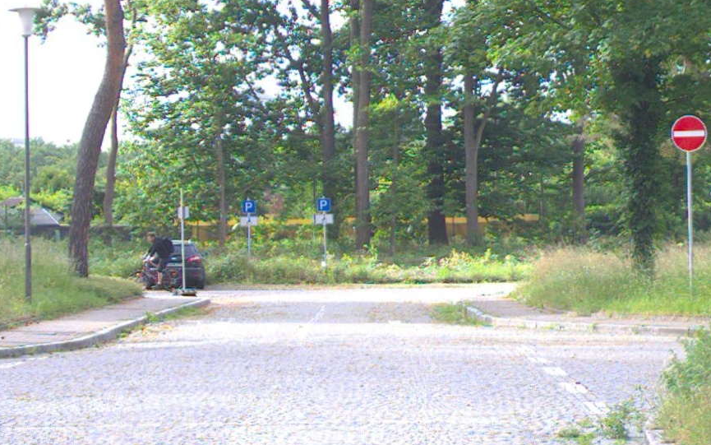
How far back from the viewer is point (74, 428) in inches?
862

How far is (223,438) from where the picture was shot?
2051cm

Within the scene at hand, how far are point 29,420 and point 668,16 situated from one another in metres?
27.5

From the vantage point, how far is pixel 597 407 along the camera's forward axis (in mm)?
23973

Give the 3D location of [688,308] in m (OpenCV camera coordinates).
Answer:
(5.52, 1.42, 46.50)

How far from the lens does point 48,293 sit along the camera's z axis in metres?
50.5

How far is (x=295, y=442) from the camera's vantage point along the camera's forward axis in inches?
782

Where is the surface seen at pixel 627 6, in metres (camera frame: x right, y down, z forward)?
(4.94, -3.90, 51.08)

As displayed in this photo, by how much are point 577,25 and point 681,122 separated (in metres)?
2.68

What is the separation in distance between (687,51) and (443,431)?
27444mm

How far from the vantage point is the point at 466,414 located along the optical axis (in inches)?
910

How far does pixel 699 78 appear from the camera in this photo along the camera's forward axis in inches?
2172

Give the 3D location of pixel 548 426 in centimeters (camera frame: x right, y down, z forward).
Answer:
(149, 156, 2162)

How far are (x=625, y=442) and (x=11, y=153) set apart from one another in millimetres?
54634

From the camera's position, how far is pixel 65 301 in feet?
162

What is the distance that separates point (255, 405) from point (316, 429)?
3.35 metres

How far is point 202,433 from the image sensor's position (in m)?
20.7
